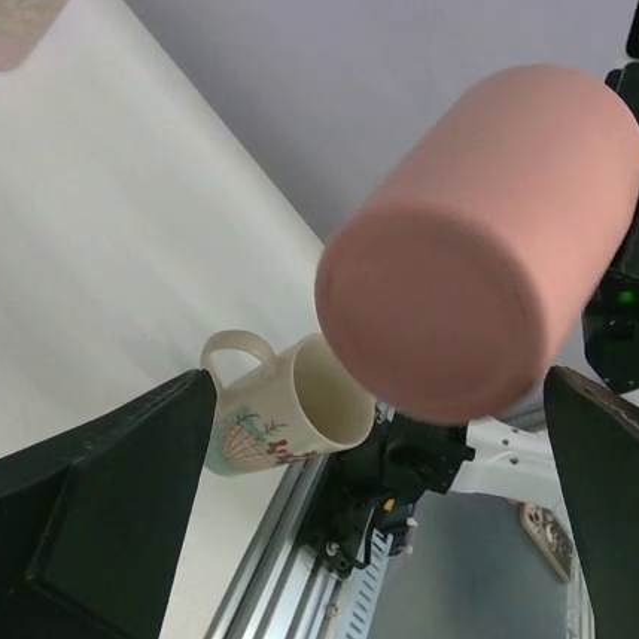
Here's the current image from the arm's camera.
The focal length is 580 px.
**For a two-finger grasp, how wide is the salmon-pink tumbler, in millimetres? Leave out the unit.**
58

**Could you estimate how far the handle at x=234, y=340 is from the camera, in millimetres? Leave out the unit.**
426

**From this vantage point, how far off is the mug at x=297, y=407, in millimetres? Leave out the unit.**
415

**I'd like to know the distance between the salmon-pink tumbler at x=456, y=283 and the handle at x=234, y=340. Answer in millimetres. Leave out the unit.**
324

